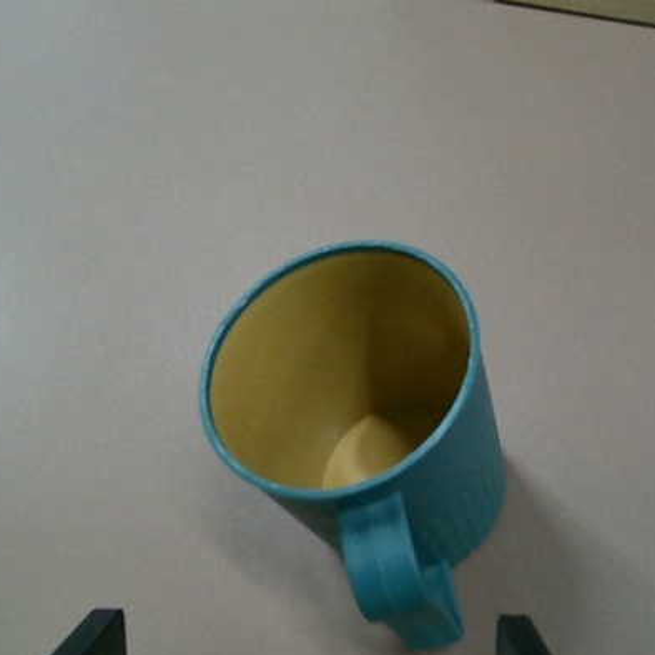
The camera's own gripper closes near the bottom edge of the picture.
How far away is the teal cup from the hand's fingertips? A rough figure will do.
approx. 5 inches
